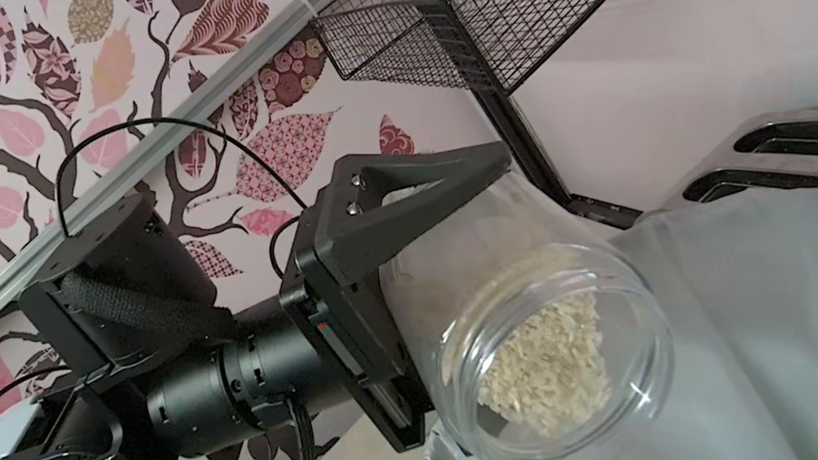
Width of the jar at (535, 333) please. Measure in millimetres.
Around 77 mm, I'd say.
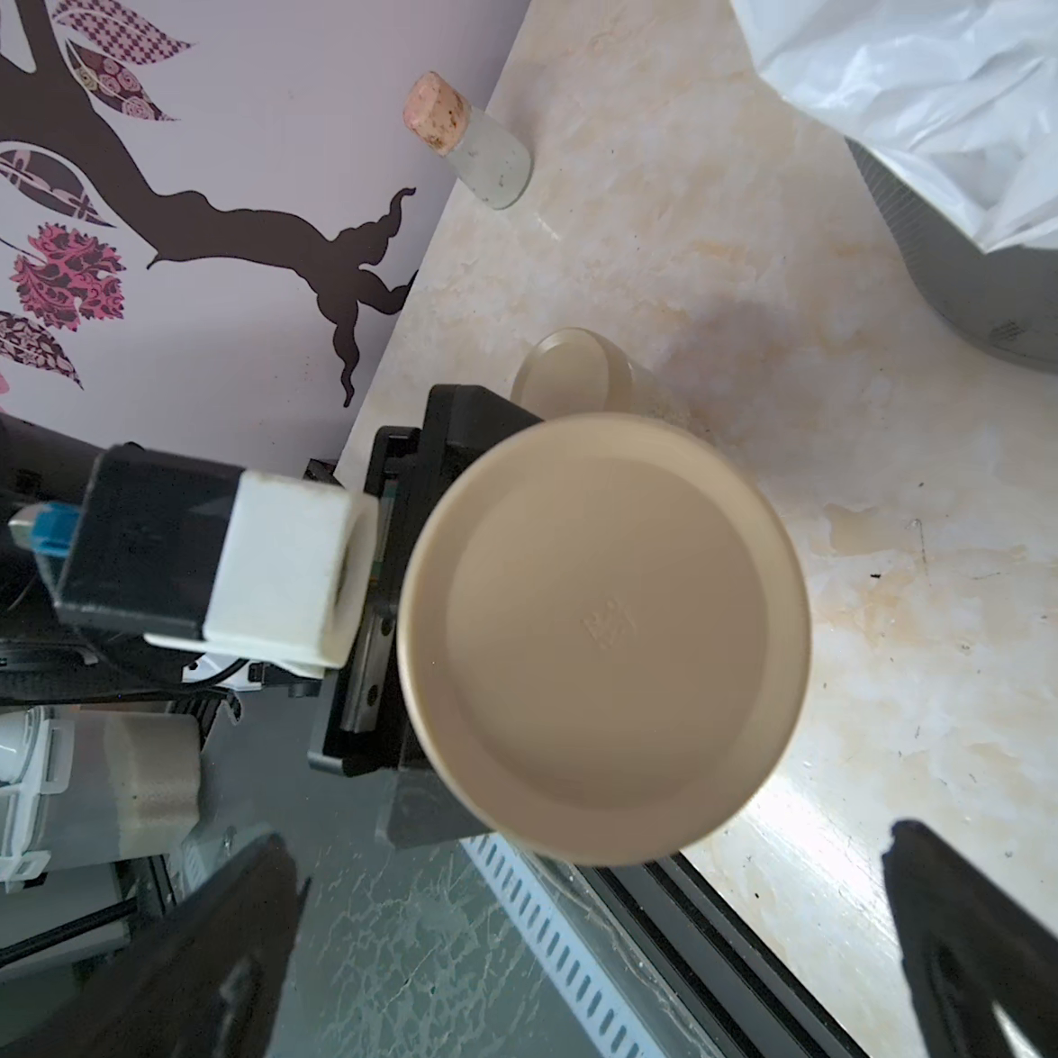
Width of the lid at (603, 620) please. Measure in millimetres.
Around 74 mm, I'd say.
